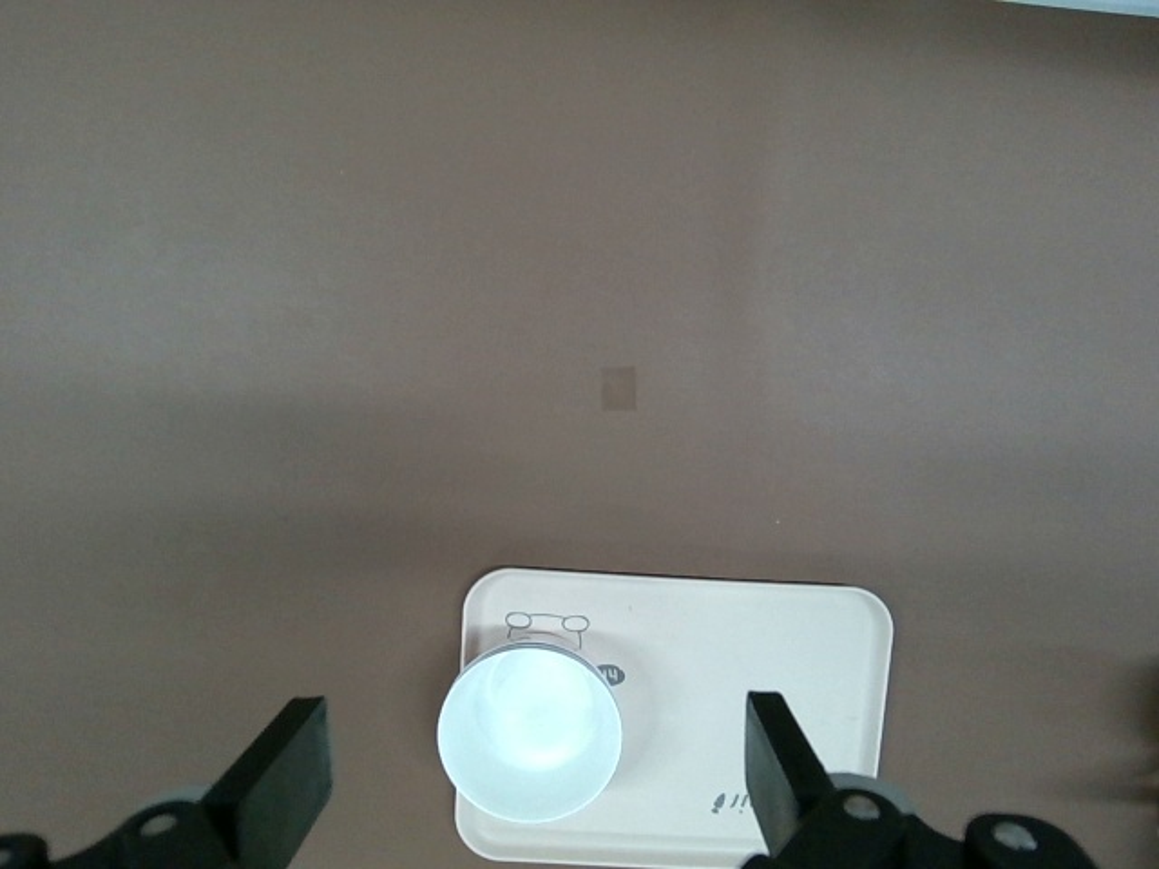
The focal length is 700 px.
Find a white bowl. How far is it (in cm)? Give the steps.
Pixel: (529, 719)
Edge pixels: (439, 732), (622, 732)
Span in the image = 622 − 439 = 183 px
Actual span ≈ 11.7 cm
Distance = focal length × actual span ÷ span in the image = 700 × 11.7 ÷ 183 = 44.8 cm
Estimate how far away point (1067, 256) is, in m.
0.481
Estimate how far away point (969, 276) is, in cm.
48.2
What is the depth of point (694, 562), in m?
0.500
